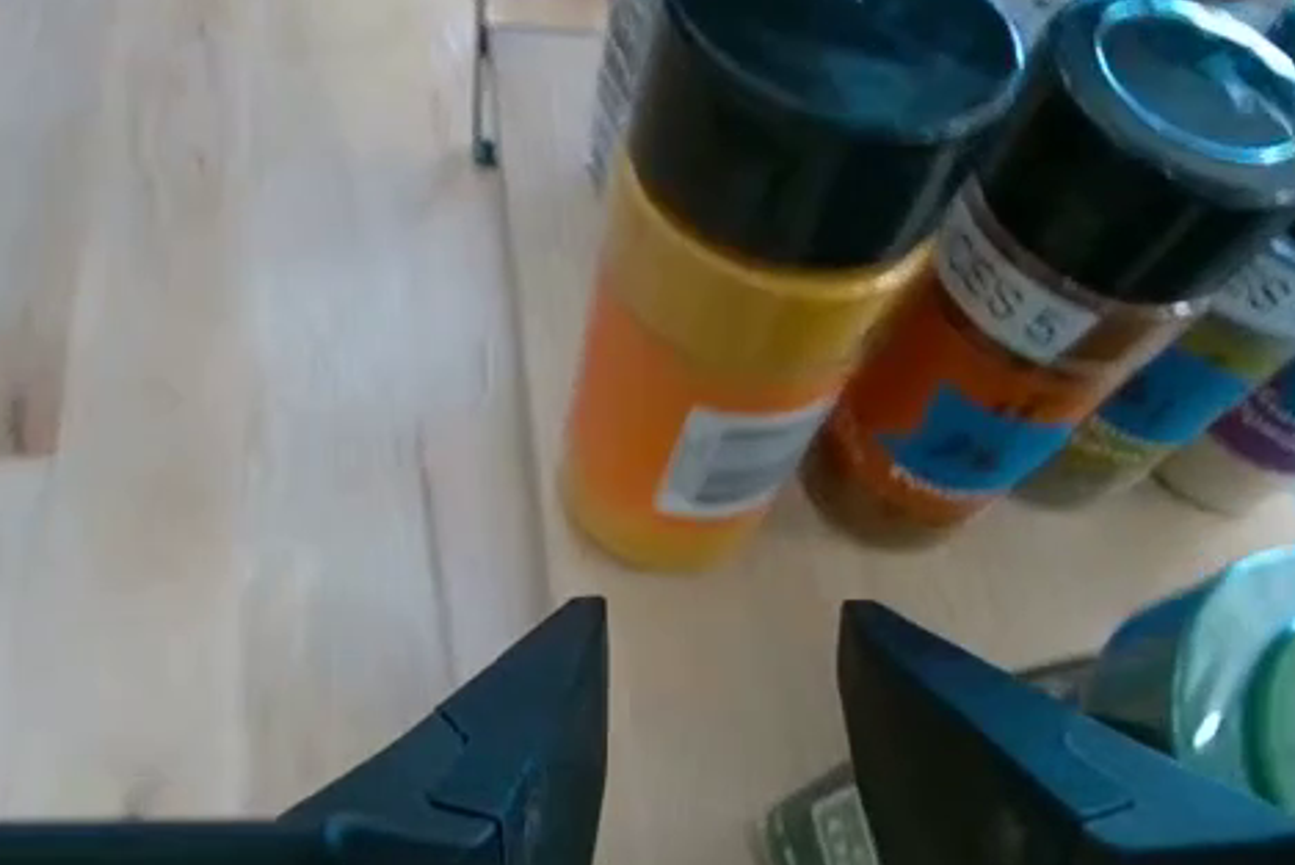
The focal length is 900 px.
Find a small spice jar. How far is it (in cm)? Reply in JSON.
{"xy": [1166, 150], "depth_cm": 11.3}
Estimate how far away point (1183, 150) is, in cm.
11.4
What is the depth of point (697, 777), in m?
0.166
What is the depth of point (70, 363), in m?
0.234
